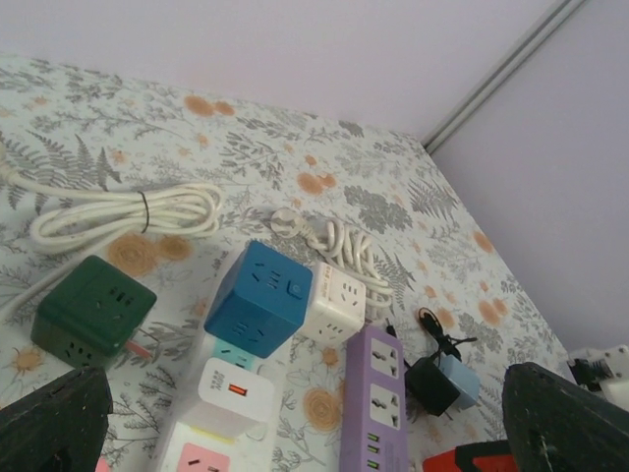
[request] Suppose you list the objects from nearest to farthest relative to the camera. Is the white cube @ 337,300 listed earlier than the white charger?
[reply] no
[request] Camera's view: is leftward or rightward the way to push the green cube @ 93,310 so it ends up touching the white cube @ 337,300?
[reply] rightward
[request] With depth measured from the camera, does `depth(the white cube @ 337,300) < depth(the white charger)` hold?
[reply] no
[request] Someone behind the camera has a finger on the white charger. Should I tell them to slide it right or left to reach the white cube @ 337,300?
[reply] right
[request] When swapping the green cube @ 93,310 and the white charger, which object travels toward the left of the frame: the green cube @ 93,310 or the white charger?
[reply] the white charger
